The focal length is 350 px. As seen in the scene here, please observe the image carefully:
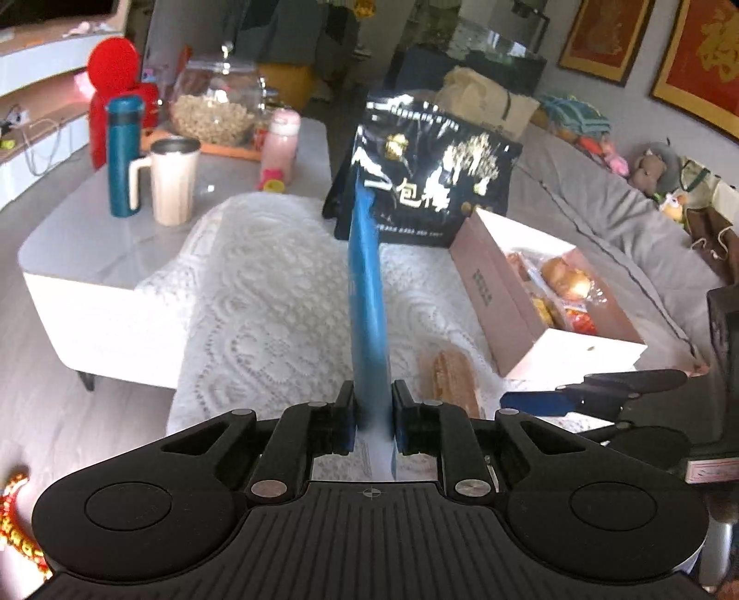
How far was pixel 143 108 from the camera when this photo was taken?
0.40m

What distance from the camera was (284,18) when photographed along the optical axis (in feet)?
4.02

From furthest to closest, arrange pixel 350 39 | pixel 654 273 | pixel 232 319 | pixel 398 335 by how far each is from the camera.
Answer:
pixel 350 39
pixel 654 273
pixel 398 335
pixel 232 319

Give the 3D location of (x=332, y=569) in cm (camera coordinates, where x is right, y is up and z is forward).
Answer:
(-0.6, -4.0, 4.1)

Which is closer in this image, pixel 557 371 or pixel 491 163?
pixel 557 371

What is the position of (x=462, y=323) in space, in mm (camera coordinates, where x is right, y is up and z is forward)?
(90, -18, 331)

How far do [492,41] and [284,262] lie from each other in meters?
2.83

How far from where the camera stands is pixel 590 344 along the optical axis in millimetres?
278

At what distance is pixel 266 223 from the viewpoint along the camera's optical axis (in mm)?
350

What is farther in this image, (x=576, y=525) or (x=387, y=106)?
(x=387, y=106)

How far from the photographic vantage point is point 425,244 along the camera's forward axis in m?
0.42

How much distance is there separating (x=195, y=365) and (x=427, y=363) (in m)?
0.18

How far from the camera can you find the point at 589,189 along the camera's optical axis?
1.30 metres

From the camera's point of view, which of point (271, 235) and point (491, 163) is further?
point (491, 163)

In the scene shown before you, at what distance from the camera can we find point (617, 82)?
125.3 cm

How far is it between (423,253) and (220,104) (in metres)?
0.76

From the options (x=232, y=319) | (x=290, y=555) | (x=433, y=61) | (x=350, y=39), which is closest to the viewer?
(x=290, y=555)

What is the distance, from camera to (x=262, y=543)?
0.147ft

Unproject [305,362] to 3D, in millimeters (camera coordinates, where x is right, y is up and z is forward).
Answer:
(-47, -41, 243)

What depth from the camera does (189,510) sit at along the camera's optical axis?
0.05m

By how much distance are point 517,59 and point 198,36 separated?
2.91 metres

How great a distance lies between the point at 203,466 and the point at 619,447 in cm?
15.7

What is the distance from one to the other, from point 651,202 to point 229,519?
1519 millimetres
